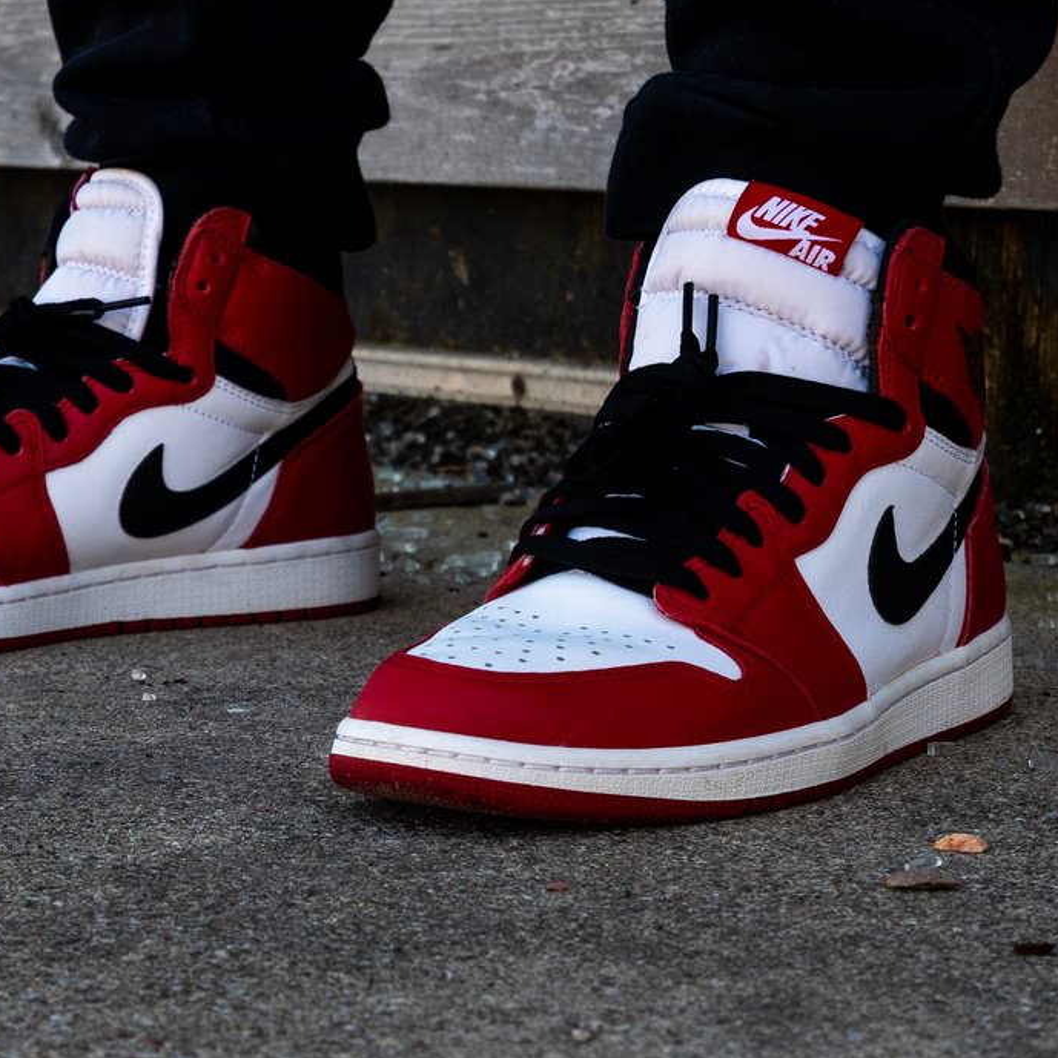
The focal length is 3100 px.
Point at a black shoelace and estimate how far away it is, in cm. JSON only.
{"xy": [690, 464], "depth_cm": 95.5}
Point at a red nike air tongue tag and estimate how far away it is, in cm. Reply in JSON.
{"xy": [794, 226], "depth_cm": 95.5}
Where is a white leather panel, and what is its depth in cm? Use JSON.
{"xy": [570, 633], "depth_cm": 91.2}
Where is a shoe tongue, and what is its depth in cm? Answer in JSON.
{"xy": [762, 284], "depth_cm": 95.9}
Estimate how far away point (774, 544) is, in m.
0.932
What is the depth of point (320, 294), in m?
1.175
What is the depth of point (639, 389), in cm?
95.8
